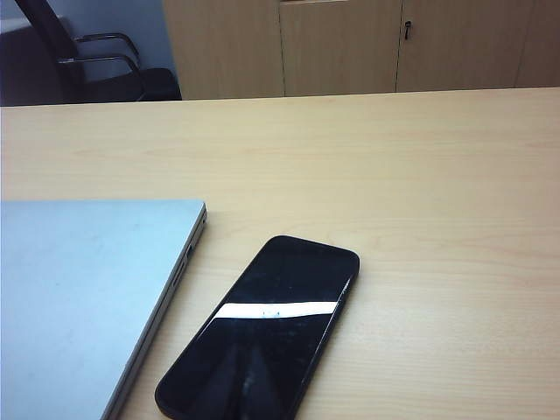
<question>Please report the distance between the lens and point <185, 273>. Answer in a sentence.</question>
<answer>Point <185, 273> has a depth from the camera of 13.0 in.</answer>
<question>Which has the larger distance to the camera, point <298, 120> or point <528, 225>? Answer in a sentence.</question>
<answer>For point <298, 120> versus point <528, 225>, the deeper object is point <298, 120>.</answer>
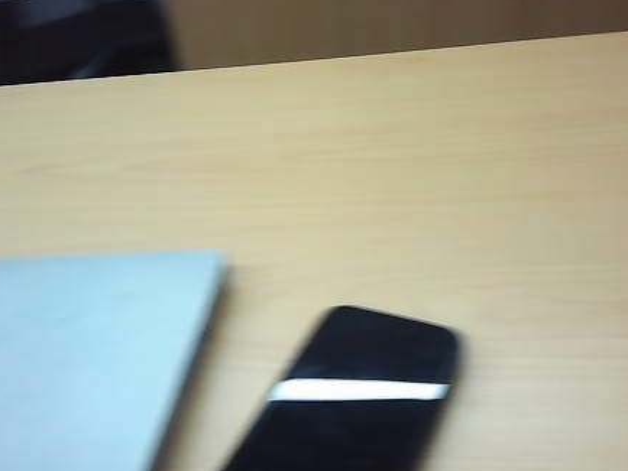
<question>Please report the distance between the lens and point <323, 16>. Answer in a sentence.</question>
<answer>Point <323, 16> has a depth from the camera of 73.7 in.</answer>
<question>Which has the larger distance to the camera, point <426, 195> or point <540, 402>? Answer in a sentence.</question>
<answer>For point <426, 195> versus point <540, 402>, the deeper object is point <426, 195>.</answer>
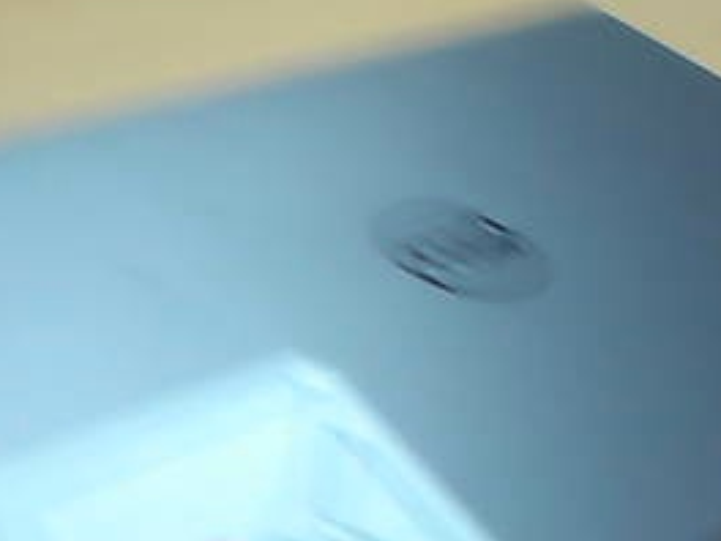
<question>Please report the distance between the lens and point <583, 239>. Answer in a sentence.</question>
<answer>Point <583, 239> has a depth from the camera of 14.4 in.</answer>
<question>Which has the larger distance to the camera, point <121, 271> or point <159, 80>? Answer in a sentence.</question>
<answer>For point <121, 271> versus point <159, 80>, the deeper object is point <159, 80>.</answer>
